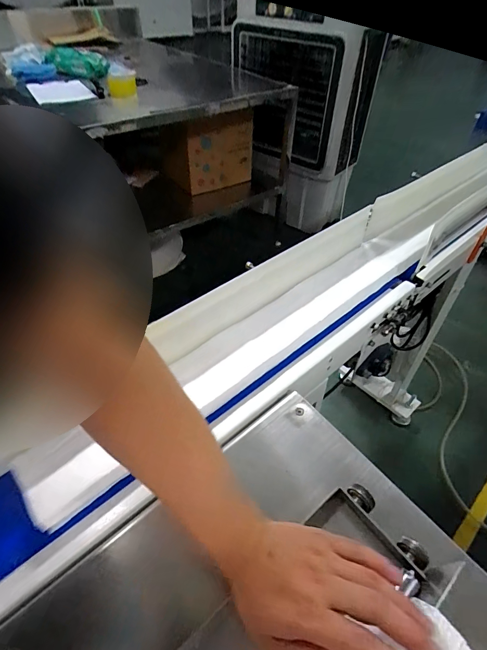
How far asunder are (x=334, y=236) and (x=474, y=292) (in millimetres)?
1390

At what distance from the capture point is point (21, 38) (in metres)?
1.454

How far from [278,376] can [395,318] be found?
287 mm

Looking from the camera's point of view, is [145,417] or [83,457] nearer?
[145,417]

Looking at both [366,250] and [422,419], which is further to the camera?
[422,419]

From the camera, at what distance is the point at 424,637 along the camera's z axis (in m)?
0.250

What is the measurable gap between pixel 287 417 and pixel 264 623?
0.787 feet

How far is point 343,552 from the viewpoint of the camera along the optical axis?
0.299 m

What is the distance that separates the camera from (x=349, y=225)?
66.0cm

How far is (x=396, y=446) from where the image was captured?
4.421 ft

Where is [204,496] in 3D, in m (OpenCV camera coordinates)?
(-0.034, 0.151, 0.313)

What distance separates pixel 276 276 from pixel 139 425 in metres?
0.358

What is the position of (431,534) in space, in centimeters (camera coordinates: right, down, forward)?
(20.9, 23.3, 39.4)

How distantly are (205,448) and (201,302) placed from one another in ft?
0.718

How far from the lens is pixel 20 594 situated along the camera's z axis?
349 millimetres

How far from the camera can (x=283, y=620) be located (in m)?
0.266

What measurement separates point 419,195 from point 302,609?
793 millimetres

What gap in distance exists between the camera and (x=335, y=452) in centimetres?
45.5

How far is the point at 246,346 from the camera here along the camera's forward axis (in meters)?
0.532

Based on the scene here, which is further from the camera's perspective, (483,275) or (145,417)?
(483,275)

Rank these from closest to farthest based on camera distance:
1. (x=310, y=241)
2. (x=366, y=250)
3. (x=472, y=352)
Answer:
(x=310, y=241) < (x=366, y=250) < (x=472, y=352)

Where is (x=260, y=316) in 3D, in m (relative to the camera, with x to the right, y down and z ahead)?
(0.027, -0.013, 0.573)

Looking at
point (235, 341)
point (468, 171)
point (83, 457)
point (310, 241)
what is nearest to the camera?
point (83, 457)
